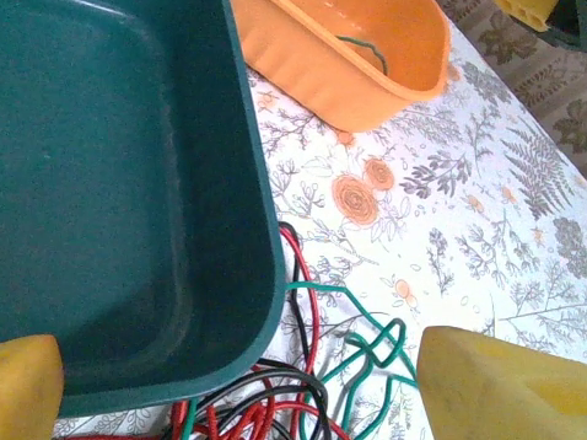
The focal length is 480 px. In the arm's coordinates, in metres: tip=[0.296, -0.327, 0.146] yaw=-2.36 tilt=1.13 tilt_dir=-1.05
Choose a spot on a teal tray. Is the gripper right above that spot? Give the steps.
Teal tray: pixel (243, 129)
Where the gripper would land: (140, 408)
Error right in the picture ≈ 0.036 m
Error up in the picture ≈ 0.119 m
Picture right, in the arm's axes = (cos(yaw), sin(yaw)) = (cos(-2.36), sin(-2.36)) = (-0.710, -0.704)
Picture up, in the arm's axes = (-sin(yaw), cos(yaw)) = (0.704, -0.710)
Move = error right × picture right + error up × picture up = 0.036 × (-0.710, -0.704) + 0.119 × (0.704, -0.710) = (0.058, -0.110) m
New position = tip + move = (0.296, -0.327) + (0.058, -0.110) = (0.354, -0.437) m
Length of the move = √(0.058² + (-0.110)²) = 0.124 m
Lined up (within 0.02 m)? 0.124 ≥ 0.02, so no
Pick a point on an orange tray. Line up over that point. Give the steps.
Orange tray: pixel (324, 94)
Where the gripper would land: (140, 408)
Error right in the picture ≈ 0.119 m
Error up in the picture ≈ 0.210 m
Picture right, in the arm's axes = (cos(yaw), sin(yaw)) = (cos(-2.36), sin(-2.36)) = (-0.710, -0.704)
Picture up, in the arm's axes = (-sin(yaw), cos(yaw)) = (0.704, -0.710)
Move = error right × picture right + error up × picture up = 0.119 × (-0.710, -0.704) + 0.210 × (0.704, -0.710) = (0.063, -0.233) m
New position = tip + move = (0.296, -0.327) + (0.063, -0.233) = (0.359, -0.560) m
Length of the move = √(0.063² + (-0.233)²) = 0.241 m
Already lined up (within 0.02 m)? 0.241 ≥ 0.02, so no
